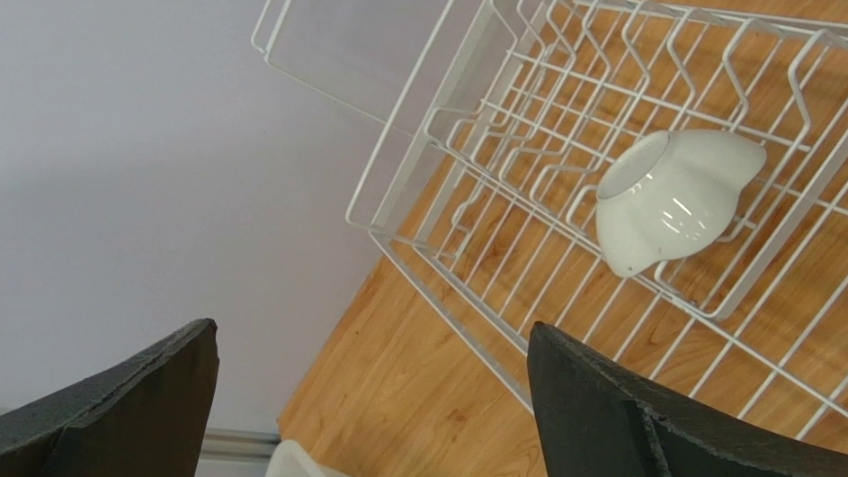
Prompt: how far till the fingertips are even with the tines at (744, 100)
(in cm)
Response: 25.1

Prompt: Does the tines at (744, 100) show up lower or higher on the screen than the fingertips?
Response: higher

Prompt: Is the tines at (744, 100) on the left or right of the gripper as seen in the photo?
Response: right

